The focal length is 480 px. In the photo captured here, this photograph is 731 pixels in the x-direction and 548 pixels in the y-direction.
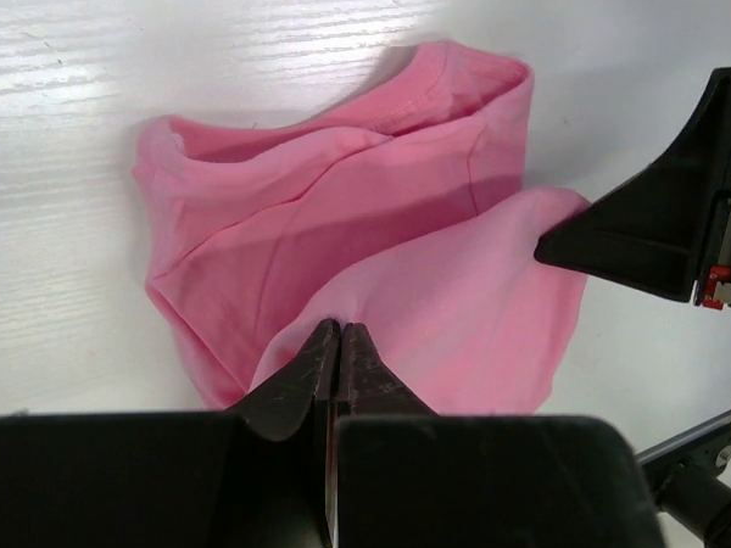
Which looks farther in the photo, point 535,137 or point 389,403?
point 535,137

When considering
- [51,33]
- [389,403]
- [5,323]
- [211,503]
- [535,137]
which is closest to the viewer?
[211,503]

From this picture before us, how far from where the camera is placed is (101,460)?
3.2cm

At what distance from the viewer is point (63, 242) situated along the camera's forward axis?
215 millimetres

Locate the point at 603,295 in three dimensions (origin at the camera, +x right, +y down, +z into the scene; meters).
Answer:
(0.190, 0.017, 0.379)

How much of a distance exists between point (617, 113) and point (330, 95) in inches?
8.01

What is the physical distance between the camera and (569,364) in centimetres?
39.3

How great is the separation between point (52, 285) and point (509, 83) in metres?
0.261

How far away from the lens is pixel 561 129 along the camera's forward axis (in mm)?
306

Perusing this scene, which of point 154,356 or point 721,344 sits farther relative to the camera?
point 721,344

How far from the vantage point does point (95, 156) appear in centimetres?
20.8

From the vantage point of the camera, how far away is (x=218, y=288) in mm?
241

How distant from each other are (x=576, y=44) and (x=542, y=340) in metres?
0.183

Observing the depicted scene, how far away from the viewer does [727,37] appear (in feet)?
1.103

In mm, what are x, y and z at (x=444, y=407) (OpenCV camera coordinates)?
(46, 77, 276)

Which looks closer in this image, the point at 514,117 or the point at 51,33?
the point at 51,33

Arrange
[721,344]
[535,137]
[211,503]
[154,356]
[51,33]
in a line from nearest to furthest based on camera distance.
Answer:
1. [211,503]
2. [51,33]
3. [154,356]
4. [535,137]
5. [721,344]

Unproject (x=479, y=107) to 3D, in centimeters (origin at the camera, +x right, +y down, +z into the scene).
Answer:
(6.4, -9.4, 27.0)

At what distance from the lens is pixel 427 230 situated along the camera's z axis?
0.280m

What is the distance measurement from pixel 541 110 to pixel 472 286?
0.131m

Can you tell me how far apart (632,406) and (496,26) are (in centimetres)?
37.6

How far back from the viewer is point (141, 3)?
0.196 m

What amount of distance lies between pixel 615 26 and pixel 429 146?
0.151 m
